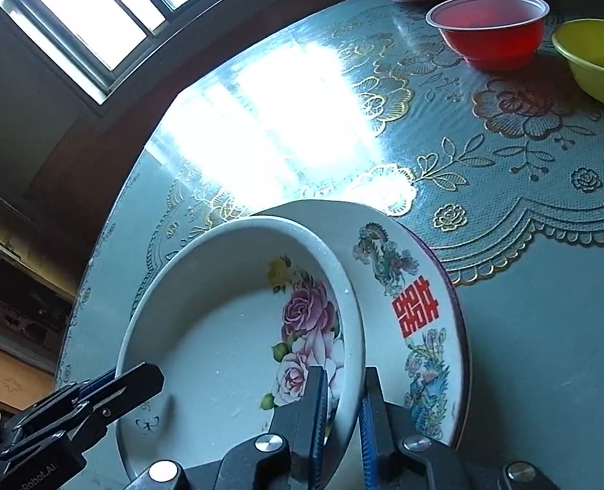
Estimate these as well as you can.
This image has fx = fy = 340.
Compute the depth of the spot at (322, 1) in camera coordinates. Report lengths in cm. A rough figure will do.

112 centimetres.

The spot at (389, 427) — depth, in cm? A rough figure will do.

8 centimetres.

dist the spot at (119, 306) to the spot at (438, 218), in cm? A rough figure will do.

35 centimetres.

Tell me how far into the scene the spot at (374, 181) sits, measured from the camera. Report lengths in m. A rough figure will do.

0.25 metres.

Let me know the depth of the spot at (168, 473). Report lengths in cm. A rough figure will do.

6 centimetres.

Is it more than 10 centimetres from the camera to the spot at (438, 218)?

Yes.

